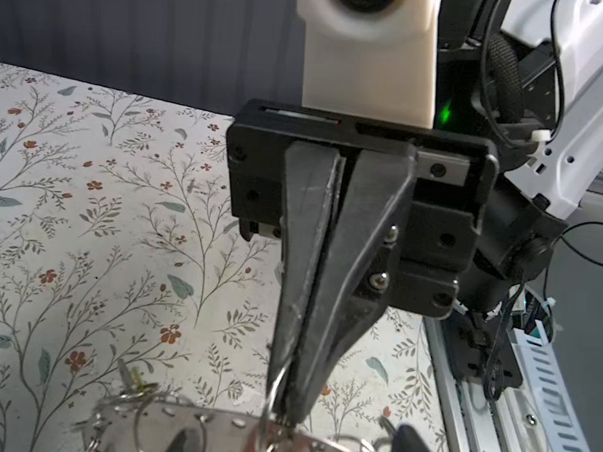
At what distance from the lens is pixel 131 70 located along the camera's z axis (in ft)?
2.238

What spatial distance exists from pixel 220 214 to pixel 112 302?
6.16 inches

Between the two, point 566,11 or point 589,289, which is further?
point 589,289

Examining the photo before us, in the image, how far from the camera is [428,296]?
17.9 cm

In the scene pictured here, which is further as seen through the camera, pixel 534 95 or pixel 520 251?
pixel 520 251

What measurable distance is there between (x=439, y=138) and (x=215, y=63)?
577mm

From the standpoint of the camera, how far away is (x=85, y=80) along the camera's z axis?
2.292ft

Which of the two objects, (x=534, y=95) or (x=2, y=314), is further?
(x=2, y=314)

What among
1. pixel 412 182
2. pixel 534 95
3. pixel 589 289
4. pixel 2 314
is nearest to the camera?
pixel 412 182

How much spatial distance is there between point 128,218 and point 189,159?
0.129m

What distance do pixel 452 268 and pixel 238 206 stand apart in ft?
0.303

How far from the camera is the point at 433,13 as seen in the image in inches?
4.62

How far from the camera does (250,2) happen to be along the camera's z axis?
60.8 cm

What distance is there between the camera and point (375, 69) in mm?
150

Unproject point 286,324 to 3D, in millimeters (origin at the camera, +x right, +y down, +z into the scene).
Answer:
(-4, 25, 120)

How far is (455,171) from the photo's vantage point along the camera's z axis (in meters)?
0.161

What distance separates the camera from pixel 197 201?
20.28 inches

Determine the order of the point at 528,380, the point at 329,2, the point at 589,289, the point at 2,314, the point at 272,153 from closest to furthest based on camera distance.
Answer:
1. the point at 329,2
2. the point at 272,153
3. the point at 2,314
4. the point at 528,380
5. the point at 589,289

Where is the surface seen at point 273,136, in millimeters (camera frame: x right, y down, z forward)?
(-10, -31, 160)

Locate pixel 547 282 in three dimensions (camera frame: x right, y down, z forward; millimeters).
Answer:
(308, 65, 555)

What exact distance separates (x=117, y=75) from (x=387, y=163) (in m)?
0.670

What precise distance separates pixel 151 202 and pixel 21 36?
404 millimetres

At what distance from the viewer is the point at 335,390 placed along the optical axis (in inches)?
15.24
